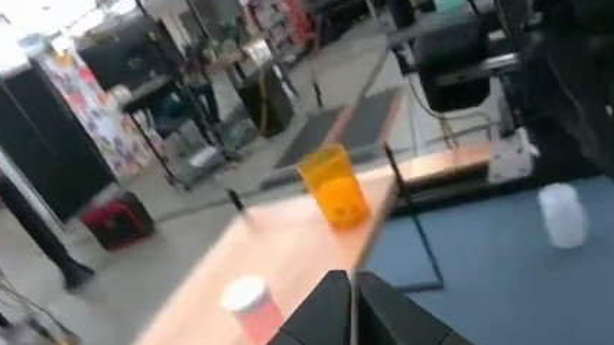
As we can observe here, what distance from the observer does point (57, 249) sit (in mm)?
3220

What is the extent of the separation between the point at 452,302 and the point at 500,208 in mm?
164

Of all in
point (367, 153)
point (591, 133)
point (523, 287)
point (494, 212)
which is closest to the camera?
point (591, 133)

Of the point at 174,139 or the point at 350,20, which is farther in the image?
the point at 350,20

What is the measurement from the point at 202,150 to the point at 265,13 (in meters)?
1.49

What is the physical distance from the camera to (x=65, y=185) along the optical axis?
3878mm

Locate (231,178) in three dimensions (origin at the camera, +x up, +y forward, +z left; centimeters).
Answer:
(-5.1, 374.8, 59.8)

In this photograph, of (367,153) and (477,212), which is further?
(367,153)

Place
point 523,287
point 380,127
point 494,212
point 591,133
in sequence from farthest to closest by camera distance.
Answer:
point 380,127 > point 494,212 > point 523,287 > point 591,133

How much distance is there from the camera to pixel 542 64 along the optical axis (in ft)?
0.83

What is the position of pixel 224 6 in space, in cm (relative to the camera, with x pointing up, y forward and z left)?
(152.4, 443.7, 75.8)

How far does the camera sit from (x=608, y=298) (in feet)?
1.30

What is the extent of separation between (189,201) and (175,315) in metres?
3.48

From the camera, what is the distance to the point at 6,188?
3.11 metres

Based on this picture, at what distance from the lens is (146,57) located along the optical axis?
3790 mm

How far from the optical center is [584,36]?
246 mm

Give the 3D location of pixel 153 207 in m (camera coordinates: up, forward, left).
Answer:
(-0.308, 4.099, 1.344)

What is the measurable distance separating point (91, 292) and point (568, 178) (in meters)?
3.18

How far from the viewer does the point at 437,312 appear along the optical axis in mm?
474

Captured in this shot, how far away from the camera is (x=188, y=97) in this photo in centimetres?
391.3

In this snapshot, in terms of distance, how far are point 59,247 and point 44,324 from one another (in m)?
0.60

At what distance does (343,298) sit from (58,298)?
3.72 meters

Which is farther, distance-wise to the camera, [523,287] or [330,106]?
[330,106]
